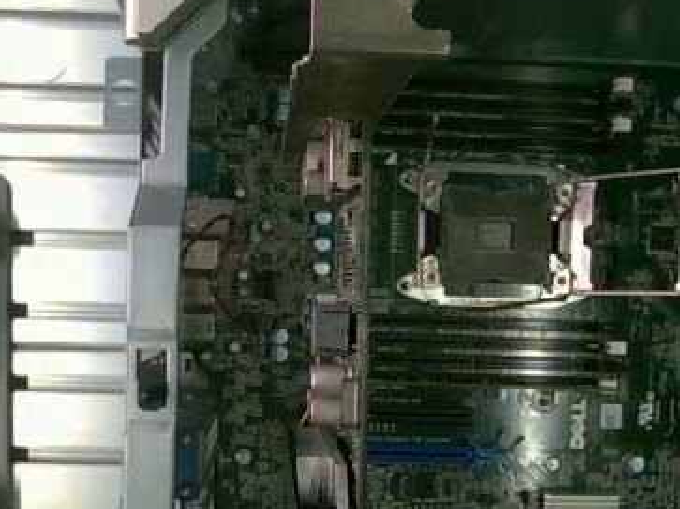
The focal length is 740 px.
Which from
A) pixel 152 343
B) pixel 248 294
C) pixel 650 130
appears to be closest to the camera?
pixel 152 343

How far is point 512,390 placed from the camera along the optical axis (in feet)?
1.29

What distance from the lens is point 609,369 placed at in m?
0.40

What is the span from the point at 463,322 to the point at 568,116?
121 mm

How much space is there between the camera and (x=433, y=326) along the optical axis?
39.2 cm

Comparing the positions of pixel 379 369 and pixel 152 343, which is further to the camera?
pixel 379 369

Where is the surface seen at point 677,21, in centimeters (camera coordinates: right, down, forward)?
(14.9, -10.3, 35.0)

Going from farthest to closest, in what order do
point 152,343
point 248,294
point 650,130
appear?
1. point 650,130
2. point 248,294
3. point 152,343

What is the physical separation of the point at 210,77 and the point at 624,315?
24.8 cm

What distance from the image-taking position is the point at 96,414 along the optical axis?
1.285ft

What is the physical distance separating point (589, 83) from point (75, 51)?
10.81 inches

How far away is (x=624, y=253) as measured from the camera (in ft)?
1.33

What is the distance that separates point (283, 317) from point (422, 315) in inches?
2.87

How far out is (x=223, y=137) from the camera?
390 mm

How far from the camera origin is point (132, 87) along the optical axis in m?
0.26

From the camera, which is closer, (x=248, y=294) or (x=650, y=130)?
(x=248, y=294)

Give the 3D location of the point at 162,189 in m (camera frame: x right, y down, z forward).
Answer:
(-0.060, -0.022, 0.250)

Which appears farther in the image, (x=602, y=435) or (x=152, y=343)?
(x=602, y=435)

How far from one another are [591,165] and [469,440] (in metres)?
0.16

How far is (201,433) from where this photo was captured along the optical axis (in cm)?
27.5

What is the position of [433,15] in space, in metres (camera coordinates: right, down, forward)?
(0.041, -0.106, 0.347)

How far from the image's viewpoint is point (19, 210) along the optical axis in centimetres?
39.6
